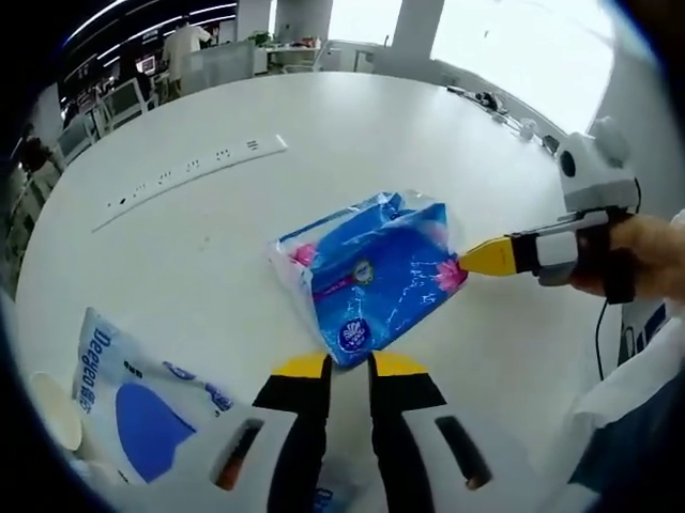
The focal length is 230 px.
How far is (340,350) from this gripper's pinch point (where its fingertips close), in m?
0.006

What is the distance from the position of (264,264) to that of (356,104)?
0.42 metres

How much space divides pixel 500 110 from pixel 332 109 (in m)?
1.21

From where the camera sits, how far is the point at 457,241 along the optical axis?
20.2cm

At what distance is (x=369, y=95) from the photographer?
1.546ft

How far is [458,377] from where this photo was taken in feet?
0.41

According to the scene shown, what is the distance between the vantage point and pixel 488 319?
0.16 m

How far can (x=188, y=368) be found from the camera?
0.341 feet

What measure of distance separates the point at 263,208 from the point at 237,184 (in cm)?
5.4

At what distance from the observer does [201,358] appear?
0.362ft

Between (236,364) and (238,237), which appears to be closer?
(236,364)

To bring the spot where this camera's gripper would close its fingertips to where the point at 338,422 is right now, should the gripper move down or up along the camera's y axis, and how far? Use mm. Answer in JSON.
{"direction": "down", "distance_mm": 47}

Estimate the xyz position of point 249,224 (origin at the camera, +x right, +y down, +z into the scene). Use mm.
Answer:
(-85, -25, 178)

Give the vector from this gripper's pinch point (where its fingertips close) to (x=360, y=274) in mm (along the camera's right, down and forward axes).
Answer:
(9, -37, 23)

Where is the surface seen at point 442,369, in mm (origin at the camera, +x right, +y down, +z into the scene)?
(63, 78, 129)

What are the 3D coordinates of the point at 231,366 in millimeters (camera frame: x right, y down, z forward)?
(-73, 69, 113)

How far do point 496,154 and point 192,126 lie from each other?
2.058ft

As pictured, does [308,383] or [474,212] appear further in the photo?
[474,212]

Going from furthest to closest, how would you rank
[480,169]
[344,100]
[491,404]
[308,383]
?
[344,100]
[480,169]
[491,404]
[308,383]

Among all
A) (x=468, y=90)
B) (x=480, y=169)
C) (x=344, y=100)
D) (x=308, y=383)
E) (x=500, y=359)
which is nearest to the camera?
(x=308, y=383)

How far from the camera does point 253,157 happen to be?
23.8 centimetres

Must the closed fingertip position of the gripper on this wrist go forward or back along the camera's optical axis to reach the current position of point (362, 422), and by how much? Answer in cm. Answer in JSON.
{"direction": "back", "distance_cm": 1.9}

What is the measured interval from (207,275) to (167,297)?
0.04 m

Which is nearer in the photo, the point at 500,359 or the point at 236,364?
the point at 236,364

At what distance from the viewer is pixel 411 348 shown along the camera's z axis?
137 millimetres

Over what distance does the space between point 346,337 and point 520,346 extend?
6.10 inches

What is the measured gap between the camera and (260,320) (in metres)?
0.13
